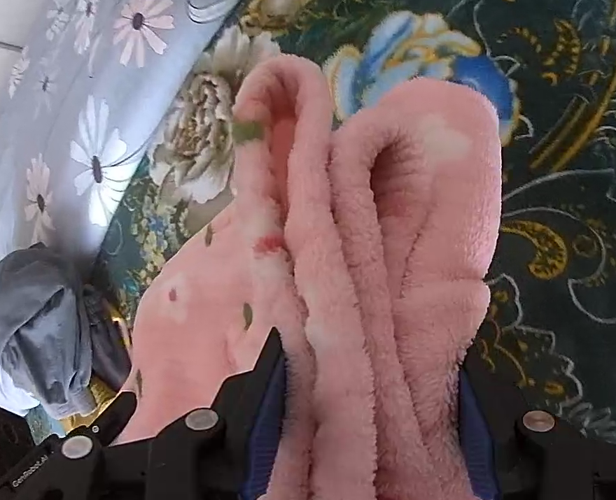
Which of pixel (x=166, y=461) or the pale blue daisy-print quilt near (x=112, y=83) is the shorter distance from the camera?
Pixel (x=166, y=461).
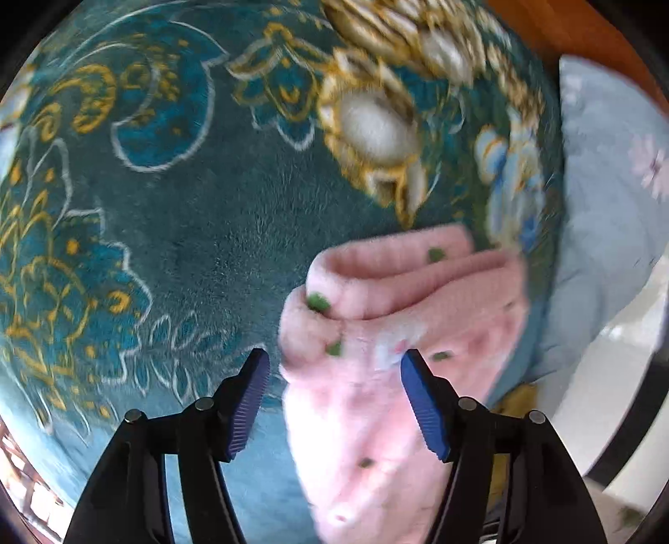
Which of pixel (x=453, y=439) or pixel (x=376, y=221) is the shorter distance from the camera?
Pixel (x=453, y=439).
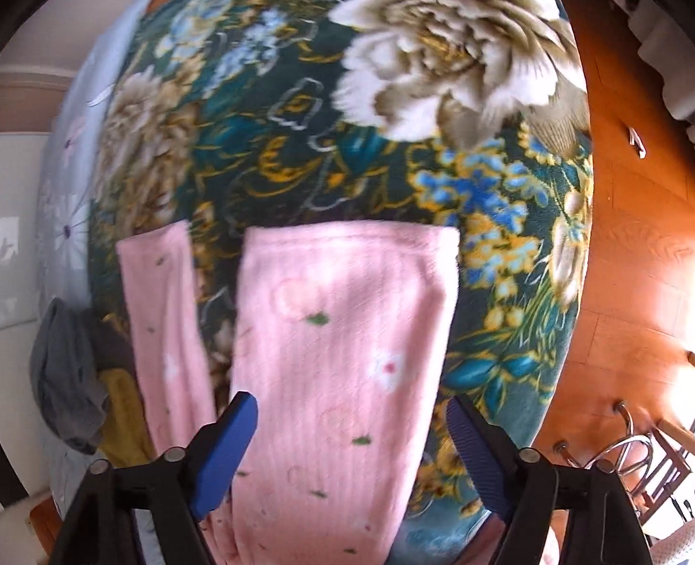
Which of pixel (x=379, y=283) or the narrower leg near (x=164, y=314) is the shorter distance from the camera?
Pixel (x=379, y=283).
